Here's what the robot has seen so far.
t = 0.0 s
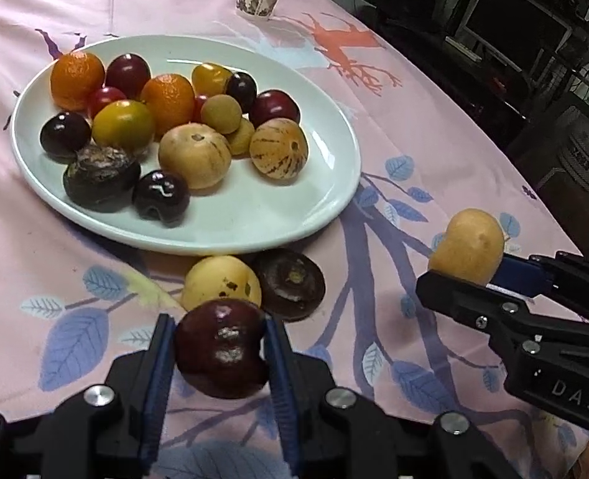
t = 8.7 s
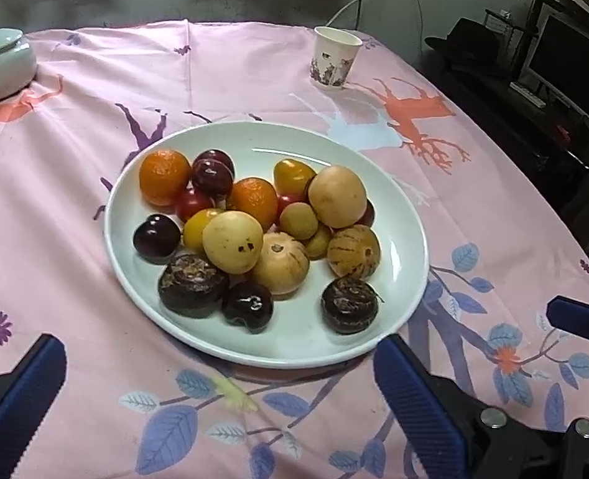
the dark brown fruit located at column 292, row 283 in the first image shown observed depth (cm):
20.7
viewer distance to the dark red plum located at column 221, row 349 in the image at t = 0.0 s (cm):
11.3
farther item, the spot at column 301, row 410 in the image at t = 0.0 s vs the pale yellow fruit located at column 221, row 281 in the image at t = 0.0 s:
pale yellow fruit located at column 221, row 281 in the image at t = 0.0 s
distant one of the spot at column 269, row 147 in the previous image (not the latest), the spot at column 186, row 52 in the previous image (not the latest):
spot at column 186, row 52 in the previous image (not the latest)
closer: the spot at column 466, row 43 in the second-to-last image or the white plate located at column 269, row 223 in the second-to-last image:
white plate located at column 269, row 223 in the second-to-last image
